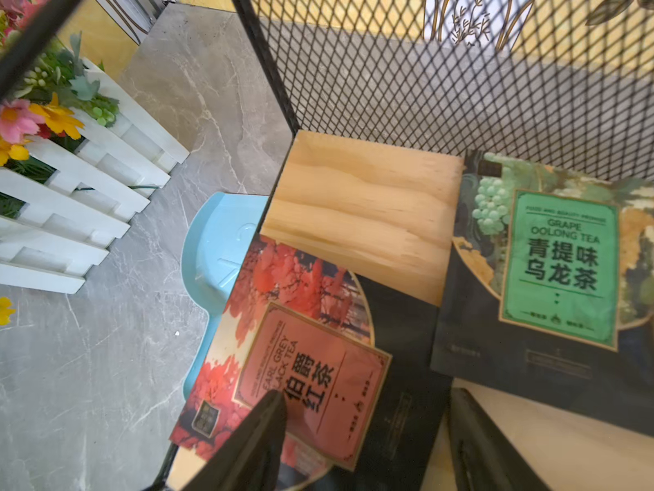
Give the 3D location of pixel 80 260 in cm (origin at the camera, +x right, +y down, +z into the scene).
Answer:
(-26.8, 1.6, 34.2)

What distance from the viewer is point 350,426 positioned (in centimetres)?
8.3

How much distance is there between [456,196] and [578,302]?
52 millimetres

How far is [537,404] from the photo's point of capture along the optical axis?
7.8 cm

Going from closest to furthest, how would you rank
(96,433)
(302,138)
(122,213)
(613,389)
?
1. (613,389)
2. (302,138)
3. (96,433)
4. (122,213)

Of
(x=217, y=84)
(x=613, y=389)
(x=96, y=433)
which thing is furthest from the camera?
(x=217, y=84)

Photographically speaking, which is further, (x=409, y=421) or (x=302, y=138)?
(x=302, y=138)

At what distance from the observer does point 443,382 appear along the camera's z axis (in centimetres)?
8.1

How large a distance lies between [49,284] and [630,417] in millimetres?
458

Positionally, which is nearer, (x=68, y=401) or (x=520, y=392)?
(x=520, y=392)

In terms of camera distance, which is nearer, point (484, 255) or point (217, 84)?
point (484, 255)

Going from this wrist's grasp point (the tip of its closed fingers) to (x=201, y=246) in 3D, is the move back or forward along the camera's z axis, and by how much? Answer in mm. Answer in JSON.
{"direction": "forward", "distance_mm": 228}

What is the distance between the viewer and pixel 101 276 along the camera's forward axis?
1.122 ft

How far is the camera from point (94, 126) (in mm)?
298

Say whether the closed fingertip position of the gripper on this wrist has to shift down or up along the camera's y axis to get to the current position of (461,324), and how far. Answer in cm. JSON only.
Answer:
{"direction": "up", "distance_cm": 2.7}

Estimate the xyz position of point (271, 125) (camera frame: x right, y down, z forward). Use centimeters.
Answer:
(-6.5, -13.8, 35.3)

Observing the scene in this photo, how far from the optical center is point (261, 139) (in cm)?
35.0

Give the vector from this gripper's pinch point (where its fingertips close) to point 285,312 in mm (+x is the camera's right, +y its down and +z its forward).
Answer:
(-26, -29, 4)

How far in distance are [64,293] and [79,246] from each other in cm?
5.3

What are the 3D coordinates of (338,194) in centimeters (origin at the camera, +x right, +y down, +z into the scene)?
(0.6, -1.9, 11.5)

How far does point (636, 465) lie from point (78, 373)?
0.416 m

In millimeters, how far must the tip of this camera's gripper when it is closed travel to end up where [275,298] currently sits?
46

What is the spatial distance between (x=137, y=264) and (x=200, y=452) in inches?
11.80

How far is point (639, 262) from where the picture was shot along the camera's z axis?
0.255ft

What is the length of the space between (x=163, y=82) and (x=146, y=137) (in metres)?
0.115

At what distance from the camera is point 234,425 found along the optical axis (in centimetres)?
9.2

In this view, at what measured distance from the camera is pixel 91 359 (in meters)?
0.312
